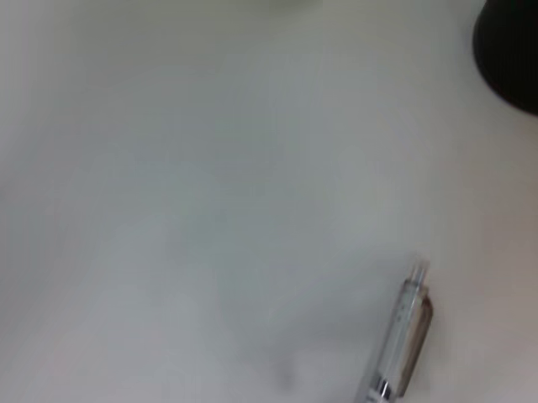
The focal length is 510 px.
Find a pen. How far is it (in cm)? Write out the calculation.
Pixel: (403, 337)
Endpoints: (386, 330), (423, 345)
Apparent size = √((423 − 386)² + (345 − 330)²) = 40 px
Real size ≈ 1.7 cm
Distance = focal length × real size ÷ apparent size = 510 × 1.7 ÷ 40 = 21.7 cm
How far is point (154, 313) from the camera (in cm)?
24.1
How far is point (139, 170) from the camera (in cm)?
25.8
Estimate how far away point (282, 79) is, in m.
0.265
